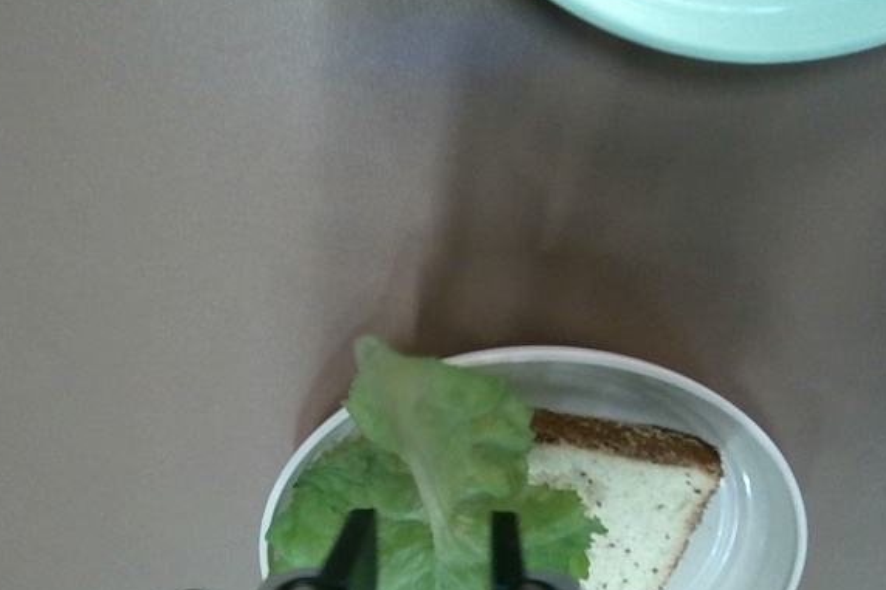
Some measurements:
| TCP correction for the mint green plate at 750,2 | Right: 75 mm, then up: 139 mm. |
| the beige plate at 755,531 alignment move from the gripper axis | Right: 115 mm, then down: 22 mm. |
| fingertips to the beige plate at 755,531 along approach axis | 54 mm. |
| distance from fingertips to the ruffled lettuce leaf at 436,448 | 28 mm. |
